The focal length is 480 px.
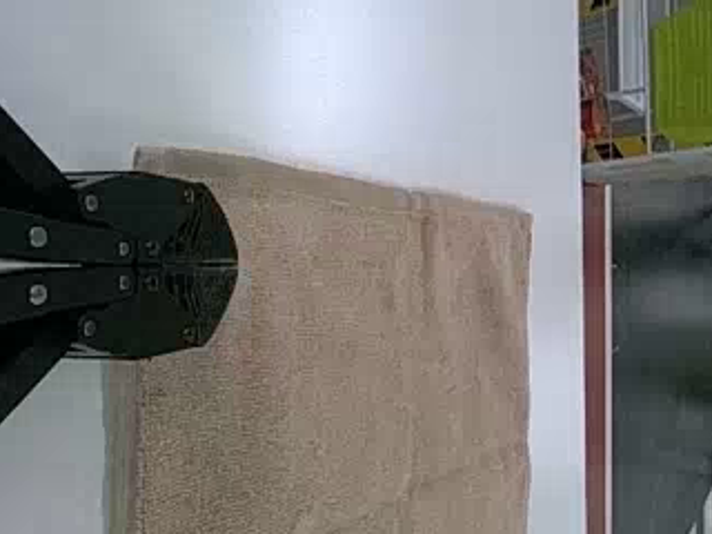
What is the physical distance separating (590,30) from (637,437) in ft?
9.03

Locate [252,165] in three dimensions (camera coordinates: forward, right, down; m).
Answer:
(0.246, -0.051, -0.051)

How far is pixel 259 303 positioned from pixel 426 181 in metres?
0.17

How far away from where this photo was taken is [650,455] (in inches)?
135.62

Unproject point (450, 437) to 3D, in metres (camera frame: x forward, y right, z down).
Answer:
(0.346, 0.069, 0.124)

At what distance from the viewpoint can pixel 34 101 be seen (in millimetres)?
201

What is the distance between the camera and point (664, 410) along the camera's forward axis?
145.88 inches

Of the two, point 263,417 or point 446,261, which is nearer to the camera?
point 263,417

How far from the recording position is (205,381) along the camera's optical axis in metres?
0.23

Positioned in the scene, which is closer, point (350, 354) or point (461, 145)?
point (350, 354)

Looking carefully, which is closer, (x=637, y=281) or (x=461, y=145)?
(x=461, y=145)

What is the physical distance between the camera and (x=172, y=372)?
0.22 m

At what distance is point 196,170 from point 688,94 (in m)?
1.32

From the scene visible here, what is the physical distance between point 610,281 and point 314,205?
299.7cm

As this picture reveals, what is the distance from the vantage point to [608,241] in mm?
2785

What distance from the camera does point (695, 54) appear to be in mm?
1100

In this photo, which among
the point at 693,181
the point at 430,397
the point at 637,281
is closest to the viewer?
the point at 430,397

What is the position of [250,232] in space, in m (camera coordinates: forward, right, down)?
(0.244, -0.052, -0.017)

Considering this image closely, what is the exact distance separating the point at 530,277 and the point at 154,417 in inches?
13.27

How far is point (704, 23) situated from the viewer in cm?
108.1

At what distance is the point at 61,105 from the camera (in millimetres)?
206

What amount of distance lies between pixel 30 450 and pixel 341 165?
0.674 feet

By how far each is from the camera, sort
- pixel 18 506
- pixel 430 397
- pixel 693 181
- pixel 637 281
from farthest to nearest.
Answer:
pixel 693 181 > pixel 637 281 > pixel 430 397 > pixel 18 506
